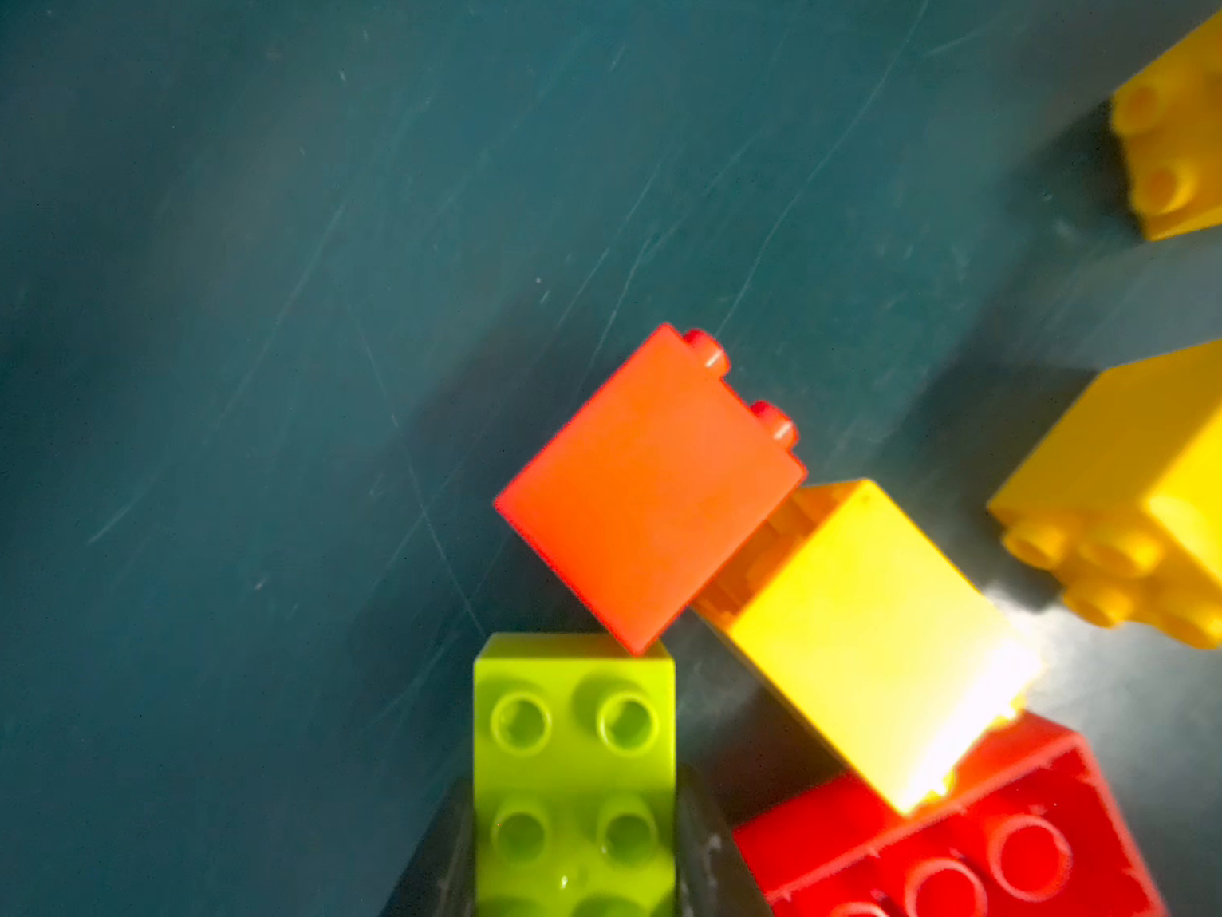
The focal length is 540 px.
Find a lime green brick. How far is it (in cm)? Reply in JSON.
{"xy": [574, 762], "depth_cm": 8.0}
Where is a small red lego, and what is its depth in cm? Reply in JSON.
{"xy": [1021, 845], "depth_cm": 9.4}
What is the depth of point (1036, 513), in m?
0.104
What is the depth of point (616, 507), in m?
0.082
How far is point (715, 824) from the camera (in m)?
0.077
